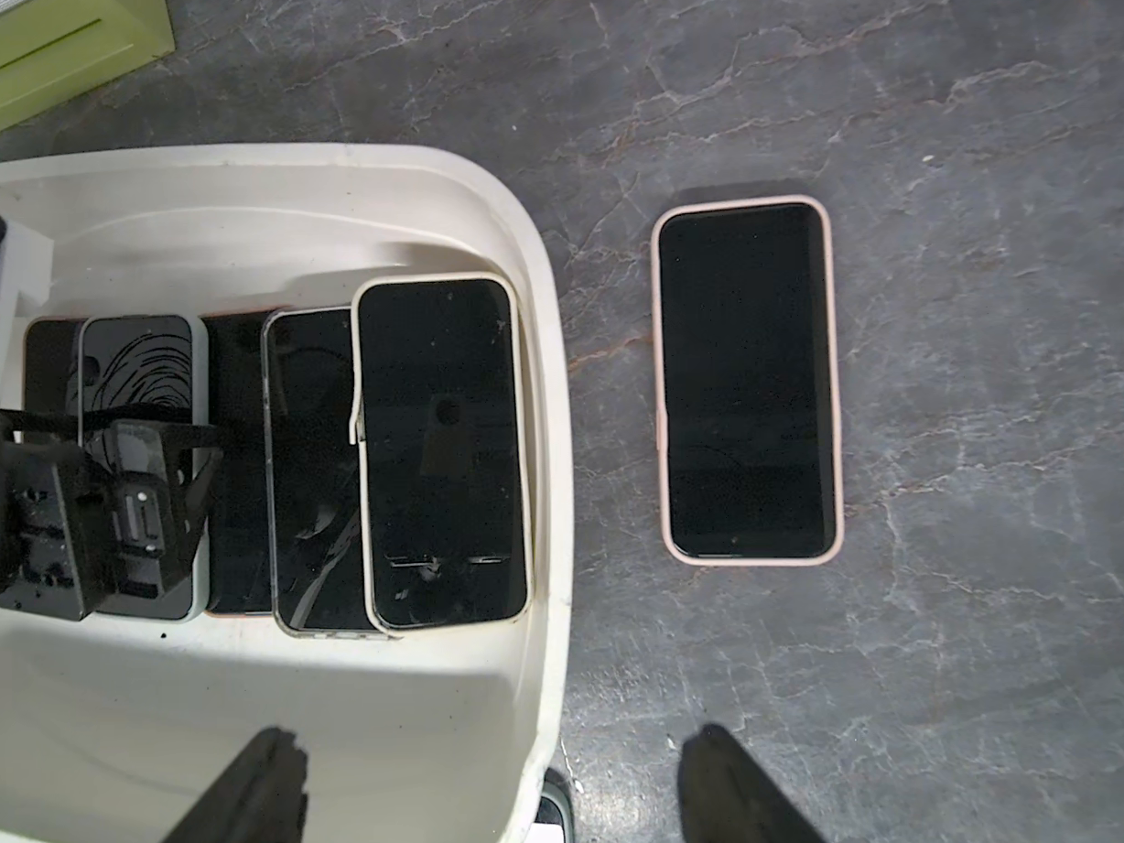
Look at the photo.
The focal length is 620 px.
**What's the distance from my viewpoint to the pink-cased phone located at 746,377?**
Looks like 27.7cm.

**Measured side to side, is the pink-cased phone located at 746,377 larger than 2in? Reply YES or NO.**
YES

